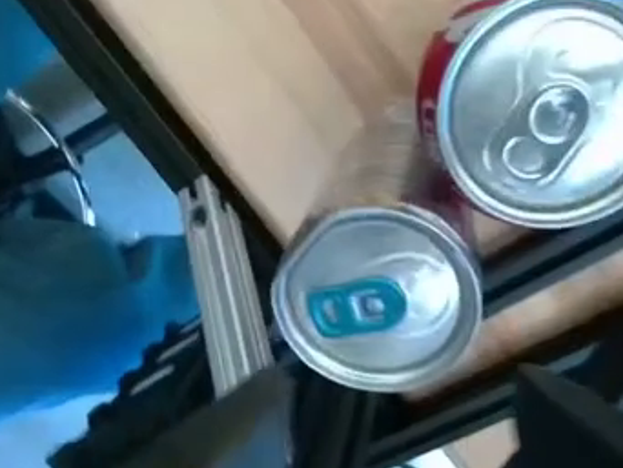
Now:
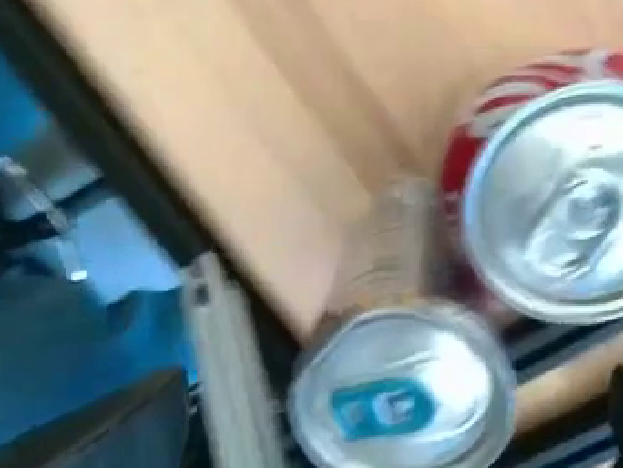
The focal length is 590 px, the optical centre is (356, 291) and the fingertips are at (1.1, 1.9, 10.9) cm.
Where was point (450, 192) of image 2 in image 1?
[426, 98]
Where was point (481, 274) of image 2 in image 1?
[456, 177]
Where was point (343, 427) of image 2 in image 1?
[320, 322]
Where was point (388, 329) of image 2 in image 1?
[362, 230]
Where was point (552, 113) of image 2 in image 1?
[524, 17]
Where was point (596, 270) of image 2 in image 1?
[566, 175]
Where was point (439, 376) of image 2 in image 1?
[411, 276]
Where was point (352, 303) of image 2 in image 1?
[329, 204]
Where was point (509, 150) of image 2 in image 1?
[480, 54]
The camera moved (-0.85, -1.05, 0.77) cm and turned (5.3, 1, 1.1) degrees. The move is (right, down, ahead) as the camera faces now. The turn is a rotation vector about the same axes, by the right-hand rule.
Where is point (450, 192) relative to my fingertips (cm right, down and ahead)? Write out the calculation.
In image 1: (426, 98)
Lens distortion: small
With the camera's turn undone = (426, 98) rotated by (-5.3, -1, -1.1) degrees = (411, 156)
Disparity in x = 411 - 450 = -39 px
Pixels from centre = 411 - 356 = 55 px
Depth = (focal length × move right - pixels from centre × move ahead) / disparity = (590 × (-0.85) - 55 × 0.77) / (-39) = (-501.5 - 42.35) / (-39) = -543.85 / (-39) = 13.9 cm
Right of the camera = (x - centre x) × depth / focal length = (450 - 356) × 13.9 / 590 = 2.2 cm
Down from the camera = (y - centre y) × depth / focal length = (192 - 291) × 13.9 / 590 = -2.3 cm
Offset = (right, down, depth) - fingertips = (2.2, -2.3, 13.9) - (1.1, 1.9, 10.9) = (1.1, -4.2, 3.0) cm
Between the fingers? no
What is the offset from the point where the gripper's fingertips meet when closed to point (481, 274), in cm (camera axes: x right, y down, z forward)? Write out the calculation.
In image 1: (456, 177)
Lens distortion: small
With the camera's turn undone = (456, 177) rotated by (-5.3, -1, -1.1) degrees = (443, 231)
Disparity in y = 231 - 274 = -43 px
Pixels from centre = 231 - 291 = -60 px
Depth = (focal length × move down - pixels from centre × move ahead) / disparity = (590 × (-1.05) - (-60) × 0.77) / (-43) = (-619.5 - (-46.2)) / (-43) = -573.3 / (-43) = 13.3 cm
Right of the camera = (x - centre x) × depth / focal length = (481 - 356) × 13.3 / 590 = 2.8 cm
Down from the camera = (y - centre y) × depth / focal length = (274 - 291) × 13.3 / 590 = -0.4 cm
Offset = (right, down, depth) - fingertips = (2.8, -0.4, 13.3) - (1.1, 1.9, 10.9) = (1.7, -2.3, 2.4) cm
Between the fingers? no
